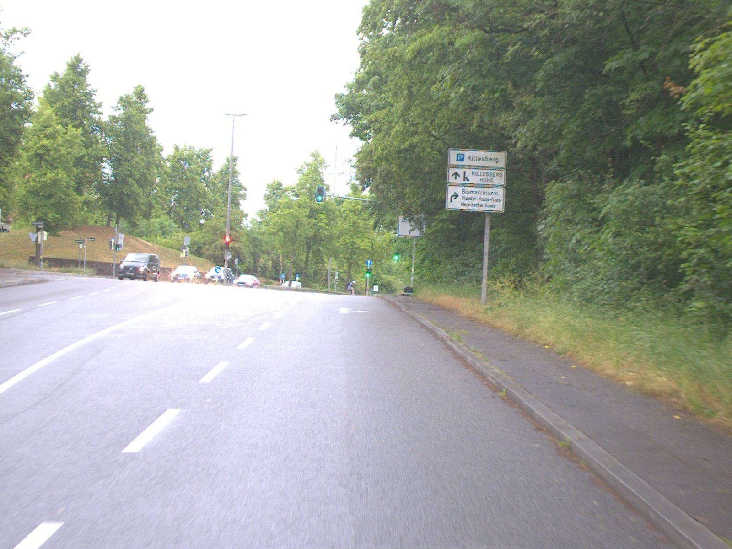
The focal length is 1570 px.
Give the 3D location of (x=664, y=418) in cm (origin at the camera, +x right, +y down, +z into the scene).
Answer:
(252, 121, 1319)

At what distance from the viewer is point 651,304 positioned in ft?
73.3

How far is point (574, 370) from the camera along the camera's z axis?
18339mm

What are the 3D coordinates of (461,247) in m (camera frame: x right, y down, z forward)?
(3.74, -1.03, 61.03)

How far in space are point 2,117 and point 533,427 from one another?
55278 mm

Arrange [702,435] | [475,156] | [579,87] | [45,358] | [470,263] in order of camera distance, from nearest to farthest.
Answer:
[702,435], [45,358], [579,87], [475,156], [470,263]

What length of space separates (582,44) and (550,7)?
5.59 ft

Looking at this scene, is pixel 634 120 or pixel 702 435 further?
pixel 634 120

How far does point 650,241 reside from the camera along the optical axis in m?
22.8

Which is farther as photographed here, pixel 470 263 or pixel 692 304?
pixel 470 263

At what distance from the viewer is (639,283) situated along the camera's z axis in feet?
76.2

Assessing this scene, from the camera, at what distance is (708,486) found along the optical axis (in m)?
9.53

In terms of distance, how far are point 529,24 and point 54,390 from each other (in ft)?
51.3

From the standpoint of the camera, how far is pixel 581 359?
791 inches

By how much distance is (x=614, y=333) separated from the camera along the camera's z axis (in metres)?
20.2

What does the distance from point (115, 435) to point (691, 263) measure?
13.2m

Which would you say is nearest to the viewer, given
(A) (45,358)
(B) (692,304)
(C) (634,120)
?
(A) (45,358)

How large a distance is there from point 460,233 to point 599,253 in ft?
110

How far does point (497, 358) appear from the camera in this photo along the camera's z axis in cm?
2000

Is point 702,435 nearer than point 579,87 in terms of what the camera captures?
Yes

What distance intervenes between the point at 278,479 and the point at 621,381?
24.5 ft

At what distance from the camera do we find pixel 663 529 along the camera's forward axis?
8.58 meters

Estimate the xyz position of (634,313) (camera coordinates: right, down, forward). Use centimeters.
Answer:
(346, 50, 2017)
